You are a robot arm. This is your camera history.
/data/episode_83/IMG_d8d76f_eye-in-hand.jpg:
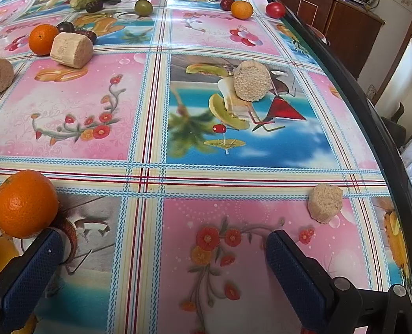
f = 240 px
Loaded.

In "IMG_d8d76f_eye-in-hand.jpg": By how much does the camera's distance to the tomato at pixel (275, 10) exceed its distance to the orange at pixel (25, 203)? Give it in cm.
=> 23.6
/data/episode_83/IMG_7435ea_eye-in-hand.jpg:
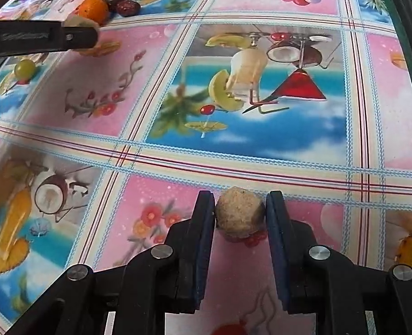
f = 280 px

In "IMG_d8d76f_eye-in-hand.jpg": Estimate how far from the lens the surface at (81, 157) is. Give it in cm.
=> 13.2
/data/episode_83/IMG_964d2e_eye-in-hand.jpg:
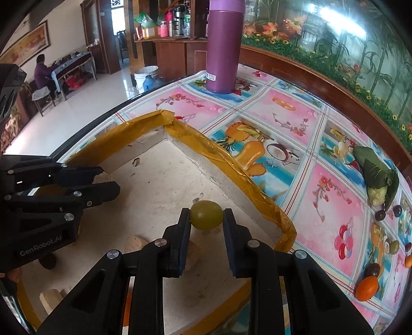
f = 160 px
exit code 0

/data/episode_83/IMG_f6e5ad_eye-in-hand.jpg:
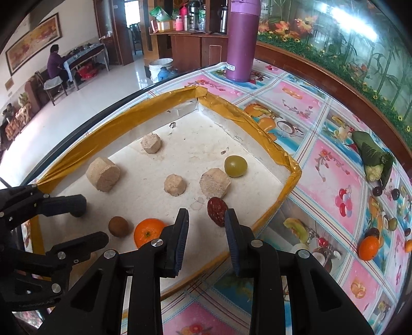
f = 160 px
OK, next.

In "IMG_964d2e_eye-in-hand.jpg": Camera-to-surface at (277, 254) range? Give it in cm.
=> 7.1
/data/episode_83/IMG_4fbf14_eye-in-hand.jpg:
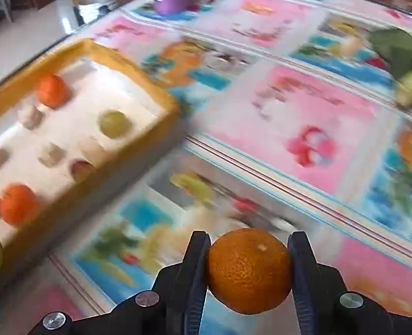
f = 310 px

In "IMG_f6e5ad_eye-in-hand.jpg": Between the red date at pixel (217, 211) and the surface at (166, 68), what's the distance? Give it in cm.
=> 173.0
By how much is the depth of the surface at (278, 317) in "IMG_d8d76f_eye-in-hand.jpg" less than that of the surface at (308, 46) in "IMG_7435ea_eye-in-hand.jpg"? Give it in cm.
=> 9.0
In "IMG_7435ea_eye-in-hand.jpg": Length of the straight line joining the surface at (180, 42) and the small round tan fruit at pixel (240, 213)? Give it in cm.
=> 16.6
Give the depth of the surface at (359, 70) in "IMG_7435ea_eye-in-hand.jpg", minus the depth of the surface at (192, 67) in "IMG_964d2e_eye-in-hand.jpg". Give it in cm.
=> -97.2
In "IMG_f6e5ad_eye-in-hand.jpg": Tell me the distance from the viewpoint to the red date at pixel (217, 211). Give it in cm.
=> 14.2
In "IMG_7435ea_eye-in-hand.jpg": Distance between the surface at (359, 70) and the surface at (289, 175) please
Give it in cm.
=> 9.8
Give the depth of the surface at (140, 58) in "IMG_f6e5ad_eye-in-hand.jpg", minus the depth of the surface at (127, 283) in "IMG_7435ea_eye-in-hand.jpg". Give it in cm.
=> 275.6
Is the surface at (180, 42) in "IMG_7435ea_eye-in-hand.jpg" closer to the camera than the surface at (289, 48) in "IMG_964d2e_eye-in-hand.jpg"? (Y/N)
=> Y
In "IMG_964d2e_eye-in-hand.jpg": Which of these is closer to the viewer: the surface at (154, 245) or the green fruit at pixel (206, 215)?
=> surface at (154, 245)
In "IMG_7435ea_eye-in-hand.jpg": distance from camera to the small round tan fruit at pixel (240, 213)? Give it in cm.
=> 11.7
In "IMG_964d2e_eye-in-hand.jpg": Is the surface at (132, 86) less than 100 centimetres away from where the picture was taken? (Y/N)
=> N
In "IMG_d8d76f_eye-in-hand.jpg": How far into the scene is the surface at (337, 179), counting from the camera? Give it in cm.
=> 15.2
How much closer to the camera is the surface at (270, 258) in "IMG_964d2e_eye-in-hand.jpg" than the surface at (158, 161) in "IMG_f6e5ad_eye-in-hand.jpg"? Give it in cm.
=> 12.6
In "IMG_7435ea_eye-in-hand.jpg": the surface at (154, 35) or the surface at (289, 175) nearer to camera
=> surface at (289, 175)
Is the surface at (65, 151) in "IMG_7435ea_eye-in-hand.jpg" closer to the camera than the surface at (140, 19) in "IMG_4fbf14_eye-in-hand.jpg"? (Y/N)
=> Y
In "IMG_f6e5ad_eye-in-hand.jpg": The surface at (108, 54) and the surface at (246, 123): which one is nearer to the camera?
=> surface at (246, 123)
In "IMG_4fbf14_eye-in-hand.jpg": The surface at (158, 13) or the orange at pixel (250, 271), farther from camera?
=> surface at (158, 13)
